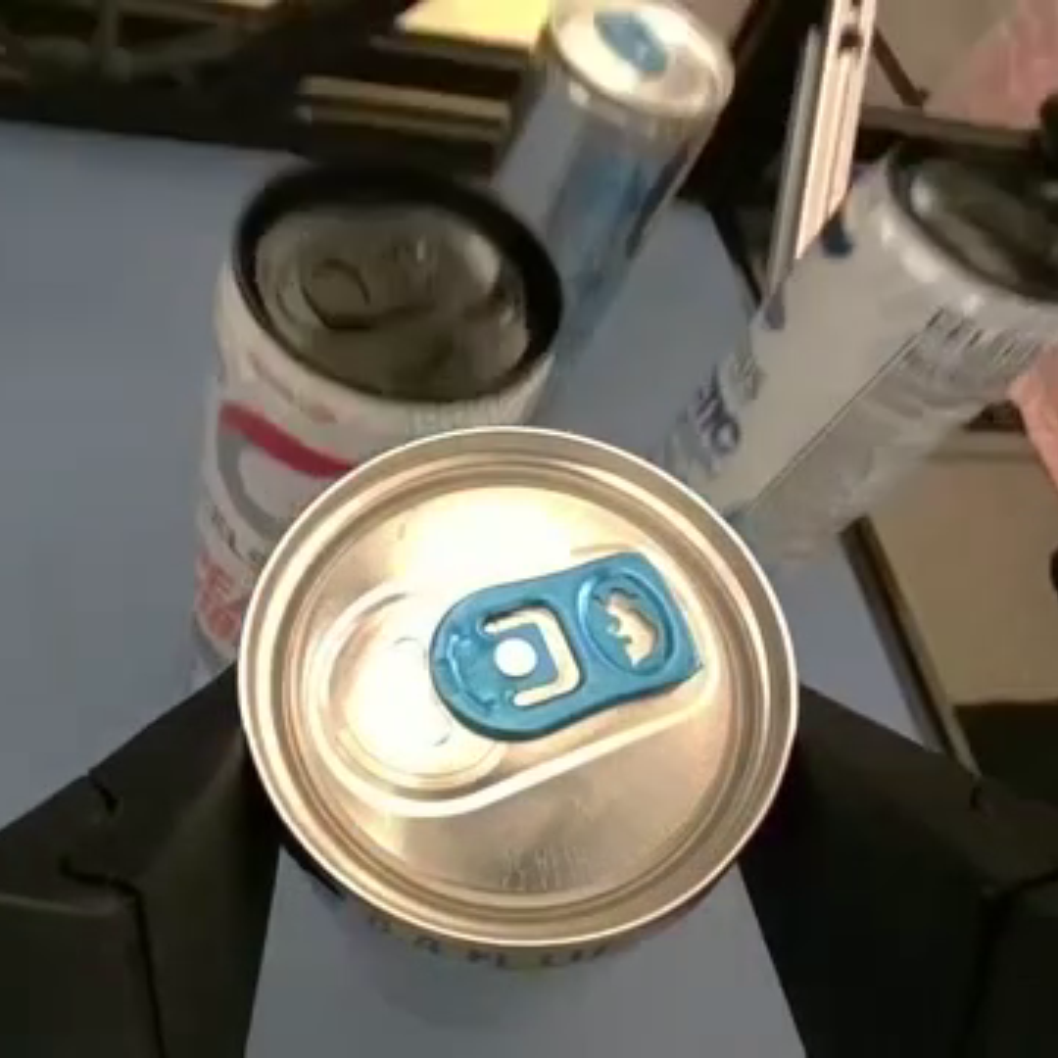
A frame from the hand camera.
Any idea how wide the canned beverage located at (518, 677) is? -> Looks like 4.9cm.
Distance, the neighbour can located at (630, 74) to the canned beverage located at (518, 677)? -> Around 20.8cm, point to point.
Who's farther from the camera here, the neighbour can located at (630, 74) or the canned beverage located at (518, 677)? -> Probably the neighbour can.
